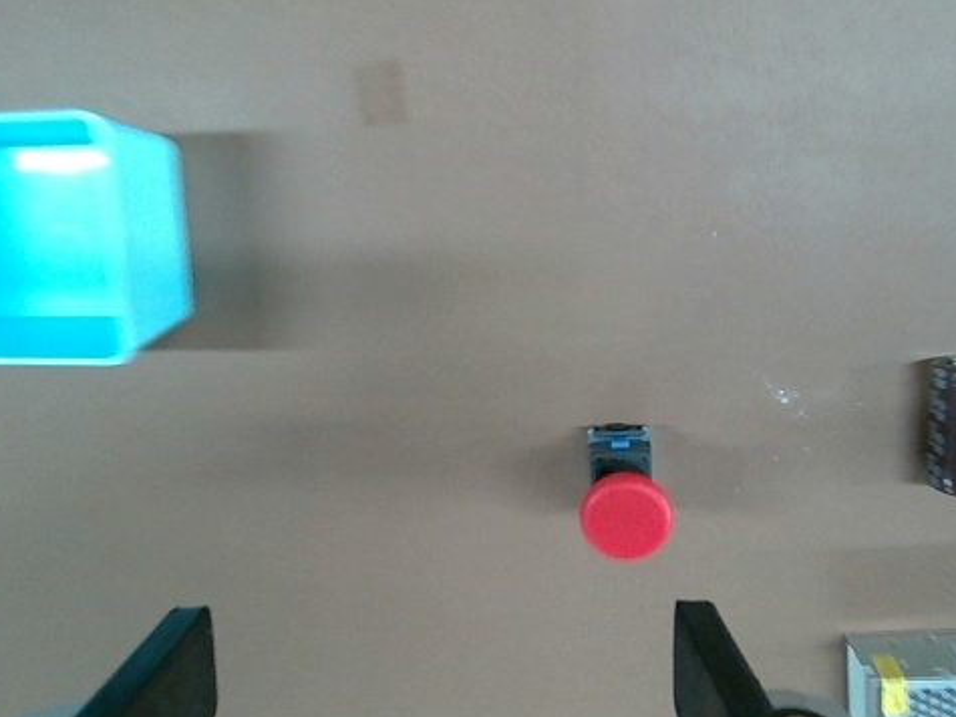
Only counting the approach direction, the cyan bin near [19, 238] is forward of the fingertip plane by 0.25 meters.
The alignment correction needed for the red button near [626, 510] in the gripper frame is 0.06 meters right and 0.03 meters down.
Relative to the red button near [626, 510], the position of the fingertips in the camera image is lower.
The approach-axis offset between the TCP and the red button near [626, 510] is 0.16 meters.
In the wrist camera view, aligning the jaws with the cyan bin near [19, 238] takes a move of 0.24 meters left and 0.09 meters up.
